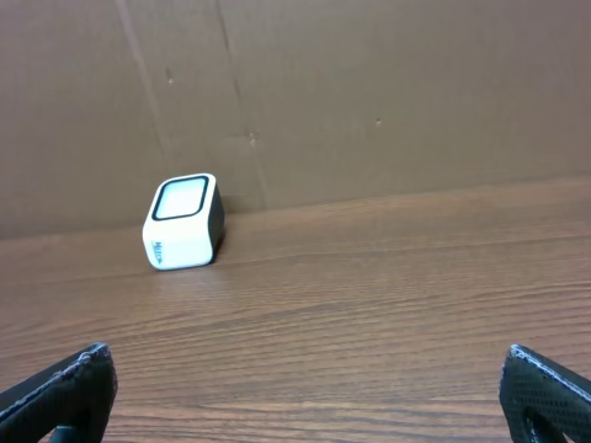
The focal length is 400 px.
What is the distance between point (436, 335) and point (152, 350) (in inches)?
10.70

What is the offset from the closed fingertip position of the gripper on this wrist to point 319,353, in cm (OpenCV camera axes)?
(1.9, 8.2, 25.7)

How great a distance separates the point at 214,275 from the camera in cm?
50.6

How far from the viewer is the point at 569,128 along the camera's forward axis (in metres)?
0.54

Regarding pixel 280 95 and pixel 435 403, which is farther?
pixel 280 95

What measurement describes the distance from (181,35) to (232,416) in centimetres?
50.2

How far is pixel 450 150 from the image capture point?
580mm

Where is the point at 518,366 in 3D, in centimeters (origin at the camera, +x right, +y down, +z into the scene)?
(4.9, 3.2, 8.6)

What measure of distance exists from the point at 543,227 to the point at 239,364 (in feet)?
1.24

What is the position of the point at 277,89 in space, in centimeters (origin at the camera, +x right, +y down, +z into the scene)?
(-2.6, -19.2, 58.1)

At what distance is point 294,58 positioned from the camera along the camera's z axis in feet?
1.83

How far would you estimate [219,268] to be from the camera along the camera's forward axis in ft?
1.69

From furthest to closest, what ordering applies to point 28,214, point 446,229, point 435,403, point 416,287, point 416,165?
1. point 28,214
2. point 416,165
3. point 446,229
4. point 416,287
5. point 435,403

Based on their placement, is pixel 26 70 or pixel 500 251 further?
pixel 26 70

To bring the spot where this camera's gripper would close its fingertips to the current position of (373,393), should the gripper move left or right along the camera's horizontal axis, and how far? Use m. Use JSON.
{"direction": "right", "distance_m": 0.058}

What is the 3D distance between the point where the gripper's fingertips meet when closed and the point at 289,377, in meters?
0.26

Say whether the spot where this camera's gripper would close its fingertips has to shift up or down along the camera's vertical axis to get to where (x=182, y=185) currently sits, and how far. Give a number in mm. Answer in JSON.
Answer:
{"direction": "up", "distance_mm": 87}

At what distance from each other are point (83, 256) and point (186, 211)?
225 millimetres

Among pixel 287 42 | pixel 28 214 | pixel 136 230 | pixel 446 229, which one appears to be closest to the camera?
pixel 446 229

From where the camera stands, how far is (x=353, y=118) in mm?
582

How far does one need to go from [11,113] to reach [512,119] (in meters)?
0.79

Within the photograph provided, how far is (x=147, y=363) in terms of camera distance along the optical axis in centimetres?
38.2

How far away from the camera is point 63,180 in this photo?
711 millimetres

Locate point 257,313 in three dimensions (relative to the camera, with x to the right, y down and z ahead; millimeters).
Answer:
(-39, 96, 419)

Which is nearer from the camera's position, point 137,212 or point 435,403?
point 435,403

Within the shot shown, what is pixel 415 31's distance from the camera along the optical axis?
52.0 cm

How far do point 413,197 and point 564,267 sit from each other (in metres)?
0.24
